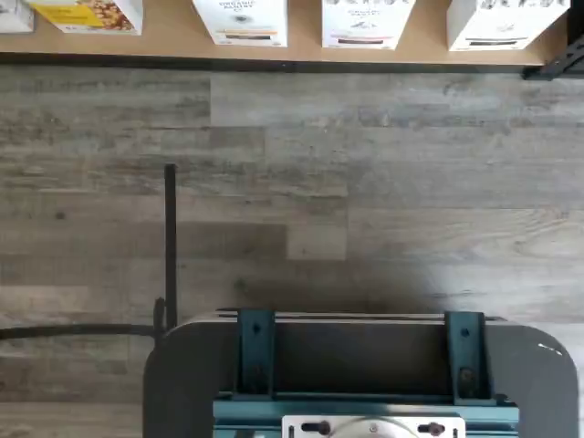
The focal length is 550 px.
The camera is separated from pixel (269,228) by 0.977 metres.
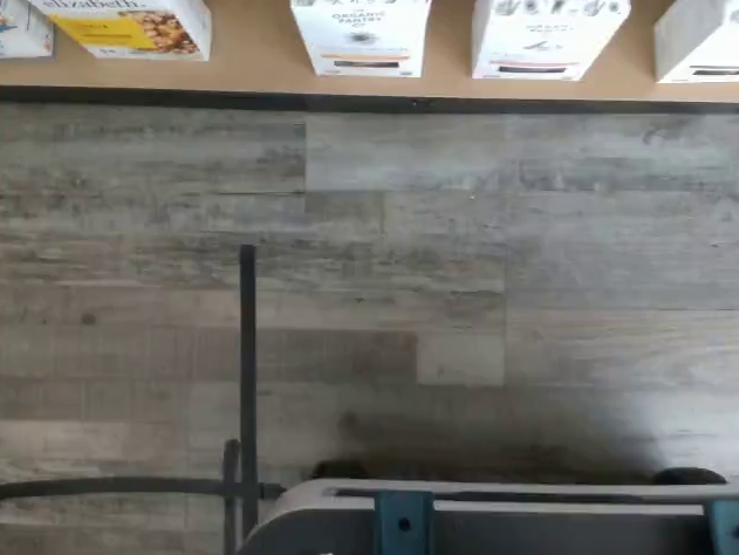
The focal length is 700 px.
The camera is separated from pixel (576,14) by 0.620 metres.
